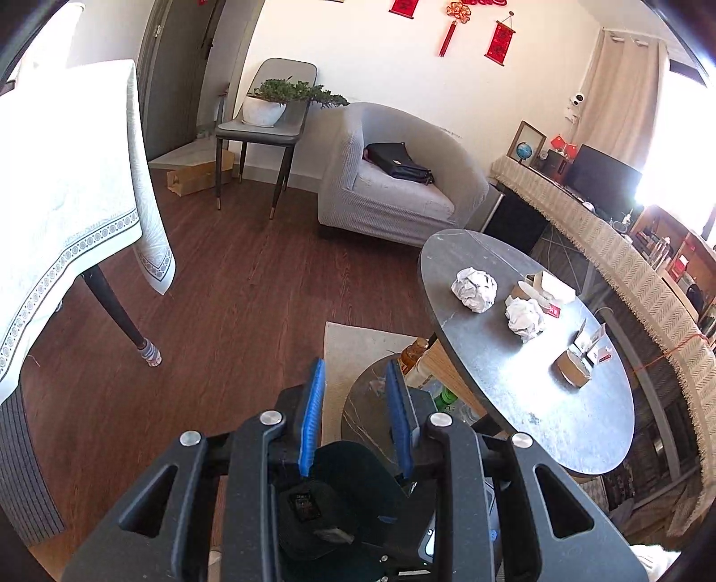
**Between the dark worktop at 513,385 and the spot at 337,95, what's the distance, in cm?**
Just about 149.5 cm.

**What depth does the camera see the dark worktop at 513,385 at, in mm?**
About 226 mm from the camera.

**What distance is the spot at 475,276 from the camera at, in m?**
0.281 m from the camera.

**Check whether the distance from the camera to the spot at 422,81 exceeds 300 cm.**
No.

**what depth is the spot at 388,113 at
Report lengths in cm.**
Estimated at 127.2 cm.

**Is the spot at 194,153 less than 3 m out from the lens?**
Yes.

